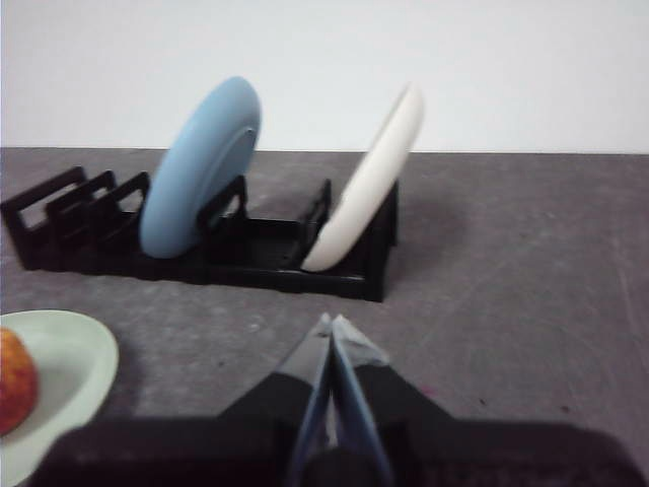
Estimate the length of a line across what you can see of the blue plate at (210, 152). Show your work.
Actual size ≈ 17.6 cm
Opposite edges: (145, 252), (253, 90)
Size in pixels = √((253 - 145)² + (252 - 90)²) = 195 px
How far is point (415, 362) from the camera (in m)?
0.35
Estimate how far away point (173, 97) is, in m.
0.81
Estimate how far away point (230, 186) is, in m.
0.47
